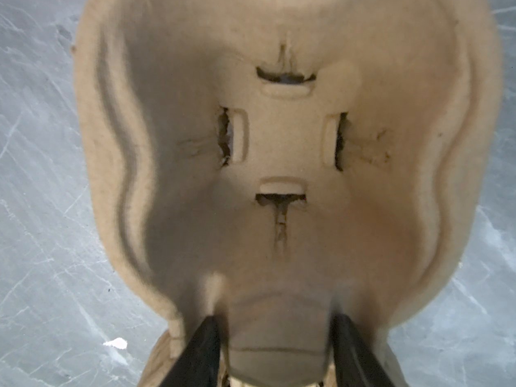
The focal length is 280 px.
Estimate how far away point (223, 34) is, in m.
0.080
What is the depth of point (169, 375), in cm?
6.9
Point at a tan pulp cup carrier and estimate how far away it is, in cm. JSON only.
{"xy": [212, 29], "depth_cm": 7.7}
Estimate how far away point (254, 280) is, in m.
0.092
